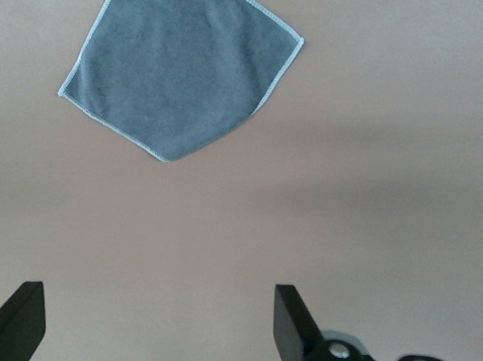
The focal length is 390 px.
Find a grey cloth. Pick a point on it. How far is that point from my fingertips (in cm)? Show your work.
Where the fingertips would meet: at (163, 292), depth ≈ 16.4 cm
Grey cloth: at (182, 57), depth ≈ 50.8 cm
Forward = object depth − fingertip depth = 50.8 − 16.4 = 34.4 cm
Right of the fingertips ≈ 0.3 cm
Down from the fingertips ≈ -18.1 cm
Total distance = √(forward² + right² + down²) = √(34.4² + 0.3² + (-18.1)²) = 38.9 cm
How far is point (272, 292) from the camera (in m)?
0.58
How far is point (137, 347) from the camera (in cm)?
62.2
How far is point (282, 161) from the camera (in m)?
0.54
